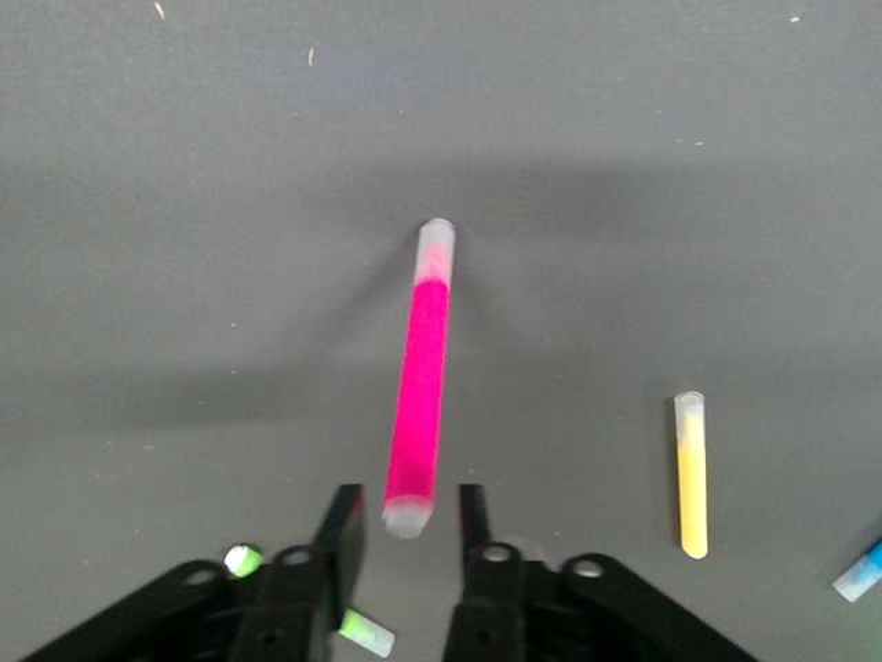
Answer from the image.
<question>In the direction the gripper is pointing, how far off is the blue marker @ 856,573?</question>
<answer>about 23.3 centimeters</answer>
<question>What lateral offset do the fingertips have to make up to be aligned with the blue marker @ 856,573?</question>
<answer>right 32.6 centimeters</answer>
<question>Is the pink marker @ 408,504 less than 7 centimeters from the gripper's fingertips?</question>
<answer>yep</answer>
